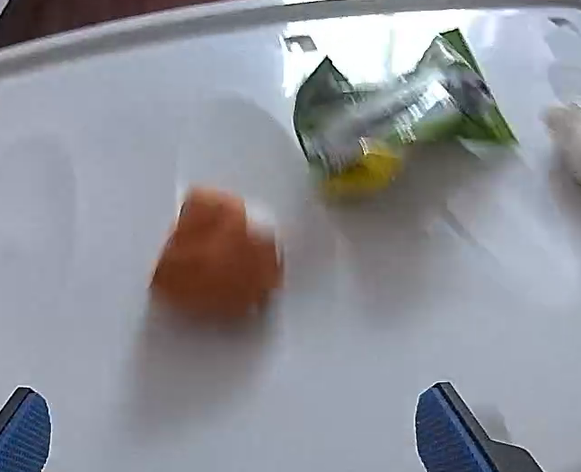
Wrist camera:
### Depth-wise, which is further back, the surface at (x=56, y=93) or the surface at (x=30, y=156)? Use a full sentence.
Between the surface at (x=56, y=93) and the surface at (x=30, y=156), the one lying at greater depth is the surface at (x=56, y=93).

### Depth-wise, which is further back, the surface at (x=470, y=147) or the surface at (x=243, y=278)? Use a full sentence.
Between the surface at (x=470, y=147) and the surface at (x=243, y=278), the one lying at greater depth is the surface at (x=470, y=147).

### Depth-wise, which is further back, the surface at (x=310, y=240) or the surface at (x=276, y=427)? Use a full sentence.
Between the surface at (x=310, y=240) and the surface at (x=276, y=427), the one lying at greater depth is the surface at (x=310, y=240).

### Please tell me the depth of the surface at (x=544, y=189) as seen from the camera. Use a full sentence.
The surface at (x=544, y=189) lies at roughly 26.4 cm from the camera.

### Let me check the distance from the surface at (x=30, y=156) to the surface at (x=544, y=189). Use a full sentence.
Measured in 3D, the distance from the surface at (x=30, y=156) to the surface at (x=544, y=189) is 28.4 cm.

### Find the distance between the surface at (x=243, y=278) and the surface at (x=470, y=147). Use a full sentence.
A string stretched from the surface at (x=243, y=278) to the surface at (x=470, y=147) would measure 15.9 cm.

